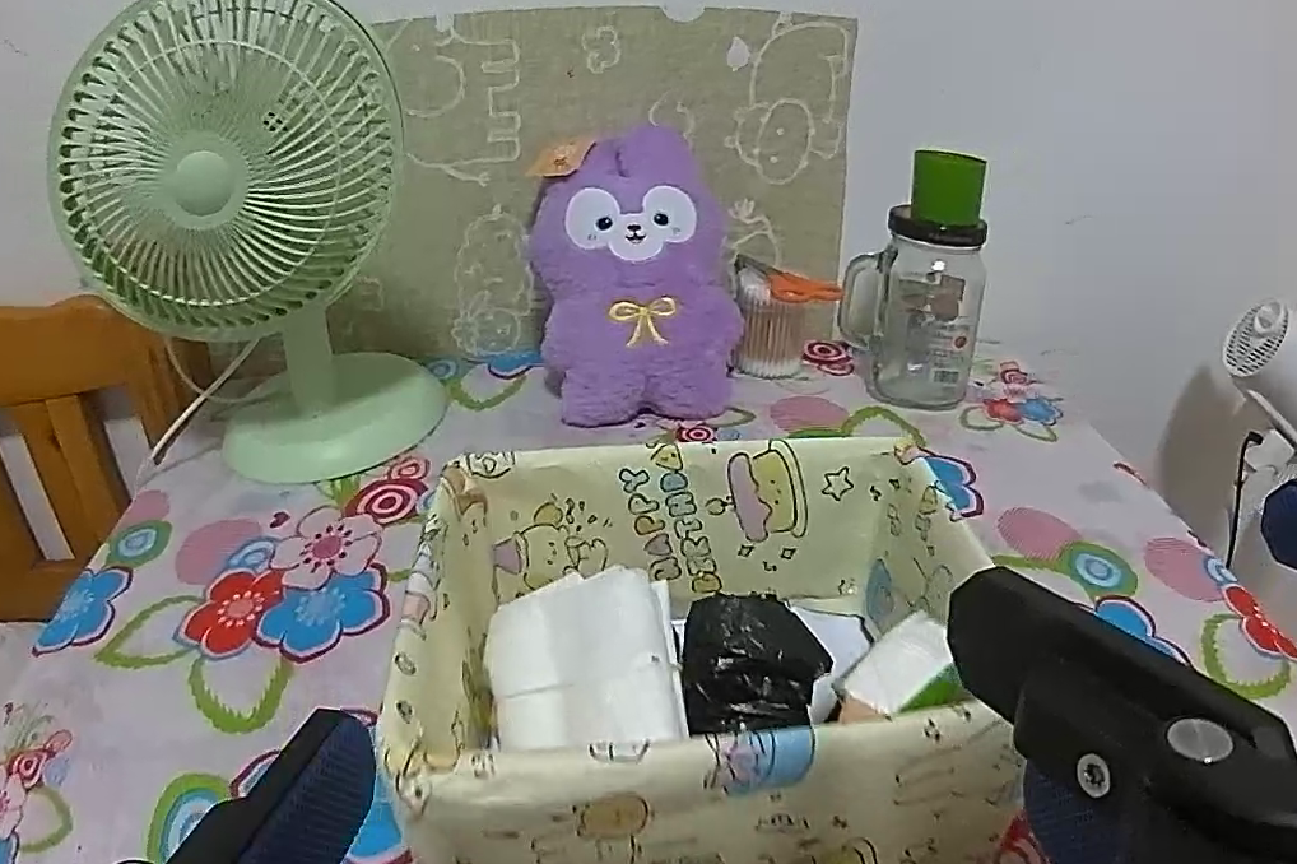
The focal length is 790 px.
To be horizontally centred in the photo, the green desk fan at <229, 129> would need to move right.
The side of the image the green lid at <944, 180> must move toward to reach the pale yellow fabric bin at <703, 818> is the left.
Left/right direction to push the green lid at <944, 180> to the purple plush toy at <626, 237>: left.
Considering only the image's vertical axis, the way the pale yellow fabric bin at <703, 818> lies from the green desk fan at <229, 129> is down.
the purple plush toy at <626, 237> is the destination; in depth from the camera, the green desk fan at <229, 129> goes farther
Vertical direction of the pale yellow fabric bin at <703, 818> from the green lid at <944, 180> in the frame: down
